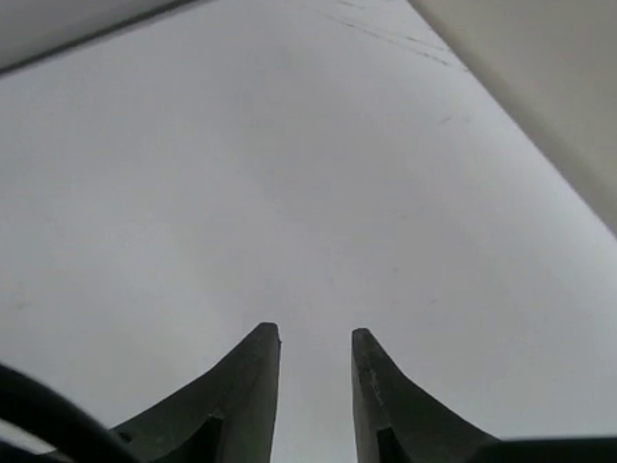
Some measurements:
1. which one closer to camera, the spot at x=551, y=182 or the spot at x=452, y=443?
The spot at x=452, y=443.
2. Depth estimate for the spot at x=119, y=248, please. A rough figure will do.
~53 centimetres.
3. What is the distance between the camera and the spot at x=28, y=285? A rough figure will do.
~51 centimetres.
